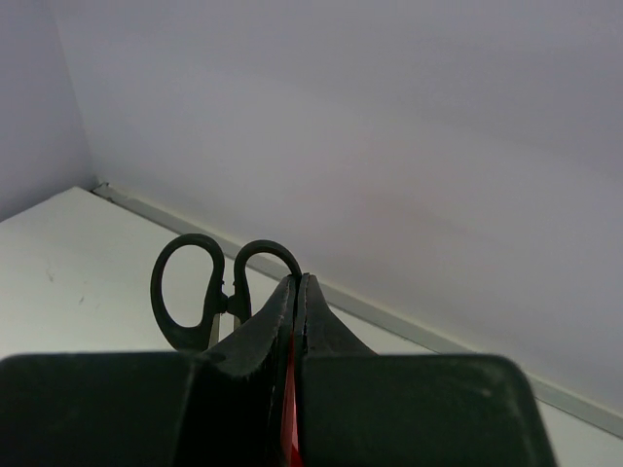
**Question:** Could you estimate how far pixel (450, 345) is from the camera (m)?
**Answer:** About 0.419 meters

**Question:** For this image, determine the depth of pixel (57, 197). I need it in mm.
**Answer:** About 528 millimeters

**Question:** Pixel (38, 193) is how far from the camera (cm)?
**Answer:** About 52.7 centimeters

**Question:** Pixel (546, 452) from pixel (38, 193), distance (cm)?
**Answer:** About 64.3 centimeters

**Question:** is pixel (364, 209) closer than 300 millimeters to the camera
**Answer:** No

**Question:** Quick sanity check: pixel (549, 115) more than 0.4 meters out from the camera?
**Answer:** No

